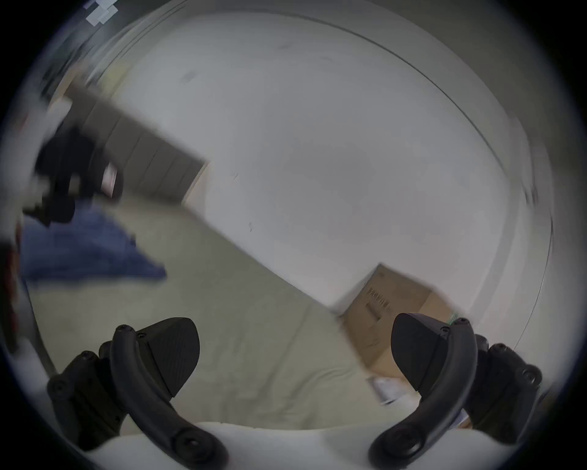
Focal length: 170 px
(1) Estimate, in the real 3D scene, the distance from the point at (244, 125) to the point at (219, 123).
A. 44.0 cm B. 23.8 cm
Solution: B. 23.8 cm
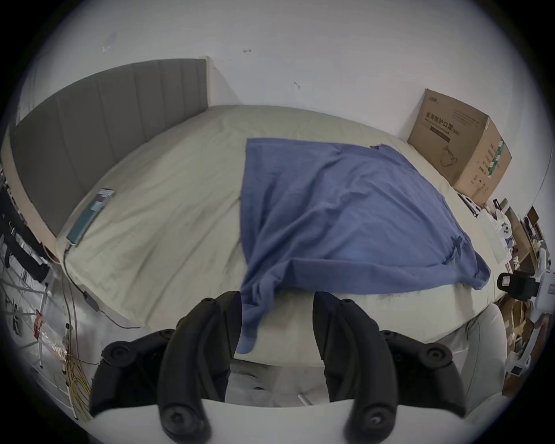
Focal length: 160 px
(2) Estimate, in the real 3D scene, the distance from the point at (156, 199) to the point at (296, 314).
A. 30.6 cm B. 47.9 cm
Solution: A. 30.6 cm
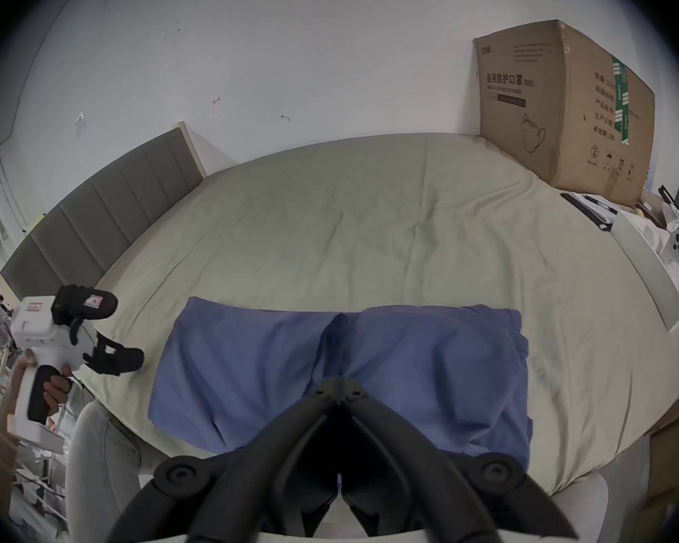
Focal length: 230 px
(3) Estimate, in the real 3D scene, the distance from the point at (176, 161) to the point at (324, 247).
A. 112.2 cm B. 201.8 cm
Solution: A. 112.2 cm
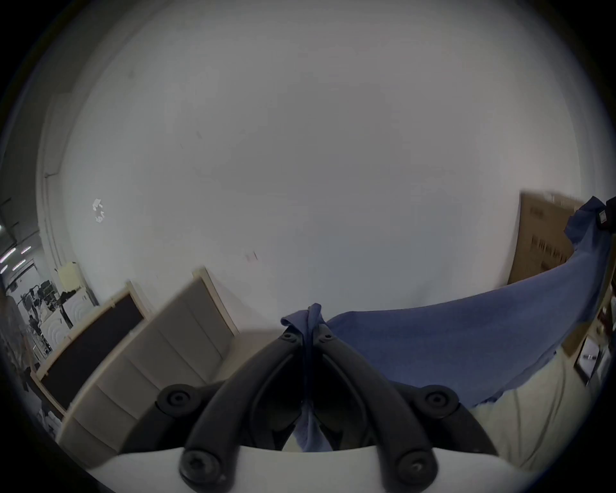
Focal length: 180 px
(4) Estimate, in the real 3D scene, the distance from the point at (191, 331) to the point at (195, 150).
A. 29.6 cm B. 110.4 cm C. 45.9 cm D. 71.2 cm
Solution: D. 71.2 cm
